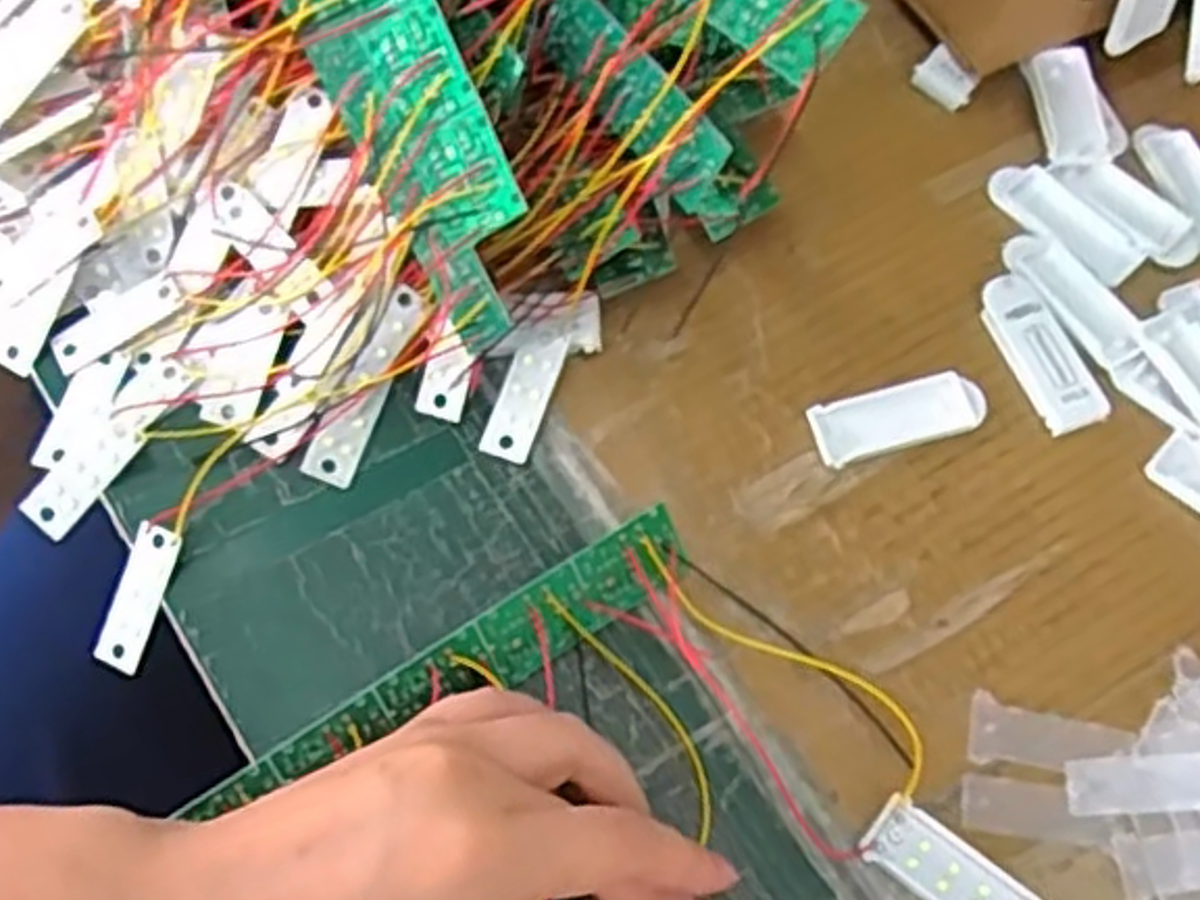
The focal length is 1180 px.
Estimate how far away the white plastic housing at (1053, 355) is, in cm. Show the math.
Endpoints: (992, 278), (1086, 428)
Actual span ≈ 5.9 cm
Apparent span = sqrt((1086 - 992)^2 + (428 - 278)^2) = 177 px
Distance from the camera = focal length * actual span / apparent span = 1180 * 5.9 / 177 = 39.3 cm
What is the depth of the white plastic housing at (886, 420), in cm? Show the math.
Endpoints: (814, 442), (983, 393)
Actual span ≈ 5.8 cm
Apparent span = sqrt((983 - 814)^2 + (442 - 393)^2) = 176 px
Distance from the camera = focal length * actual span / apparent span = 1180 * 5.8 / 176 = 38.9 cm
